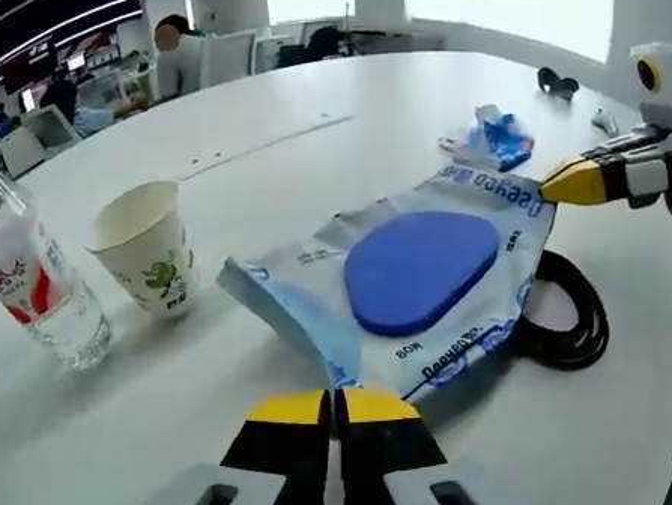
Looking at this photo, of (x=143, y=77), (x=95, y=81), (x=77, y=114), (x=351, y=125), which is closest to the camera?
(x=351, y=125)

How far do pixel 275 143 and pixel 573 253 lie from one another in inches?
15.50

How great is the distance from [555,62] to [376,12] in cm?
170.2

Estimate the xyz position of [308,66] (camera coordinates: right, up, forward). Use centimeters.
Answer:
(-8.4, 61.8, 92.9)

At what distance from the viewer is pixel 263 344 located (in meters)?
0.19

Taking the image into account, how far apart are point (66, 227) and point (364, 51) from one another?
9.016ft

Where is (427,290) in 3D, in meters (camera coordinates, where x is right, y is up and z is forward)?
(0.048, -0.020, 0.160)

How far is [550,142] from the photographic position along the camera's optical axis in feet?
1.45

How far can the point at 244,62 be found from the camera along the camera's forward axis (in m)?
1.57

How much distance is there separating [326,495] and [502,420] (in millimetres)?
104

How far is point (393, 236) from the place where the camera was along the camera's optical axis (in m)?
0.19

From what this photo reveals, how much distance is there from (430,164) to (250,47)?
1.71 metres

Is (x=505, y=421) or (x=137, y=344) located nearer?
(x=505, y=421)

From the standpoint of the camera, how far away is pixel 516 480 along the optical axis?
0.12 m

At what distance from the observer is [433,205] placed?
22.0cm

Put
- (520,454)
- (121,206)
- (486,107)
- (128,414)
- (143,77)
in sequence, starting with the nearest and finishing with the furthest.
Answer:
(520,454) → (128,414) → (121,206) → (486,107) → (143,77)

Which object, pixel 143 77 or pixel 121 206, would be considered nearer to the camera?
pixel 121 206

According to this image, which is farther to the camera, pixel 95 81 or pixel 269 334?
pixel 95 81

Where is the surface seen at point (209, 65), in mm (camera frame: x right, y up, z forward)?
(-662, 1002, 1388)

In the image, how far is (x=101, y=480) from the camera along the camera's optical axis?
11.4 cm

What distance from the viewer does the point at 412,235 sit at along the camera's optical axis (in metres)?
0.19

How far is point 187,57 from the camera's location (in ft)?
4.69
